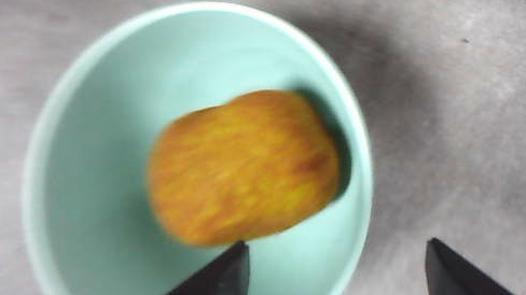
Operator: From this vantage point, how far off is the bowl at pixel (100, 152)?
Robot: 7.4 inches.
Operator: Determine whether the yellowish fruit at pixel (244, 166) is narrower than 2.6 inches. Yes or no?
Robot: Yes.
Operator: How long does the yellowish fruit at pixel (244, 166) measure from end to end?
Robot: 2.7 inches.
